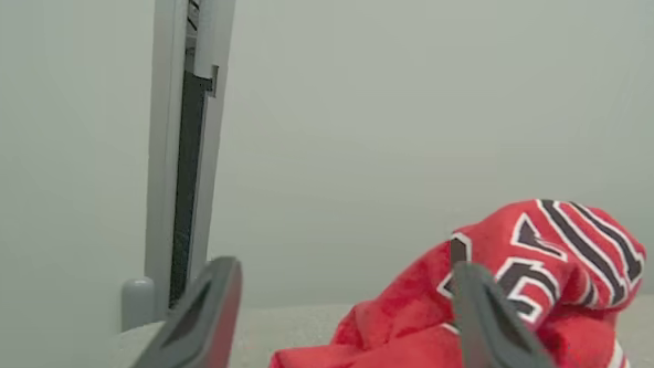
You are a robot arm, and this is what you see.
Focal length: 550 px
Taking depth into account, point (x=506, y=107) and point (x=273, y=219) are thirty-six centimetres apart.
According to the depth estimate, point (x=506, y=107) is seventy-six centimetres from the camera.
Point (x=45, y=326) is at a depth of sixty-five centimetres.
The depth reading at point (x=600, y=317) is twenty-one centimetres.
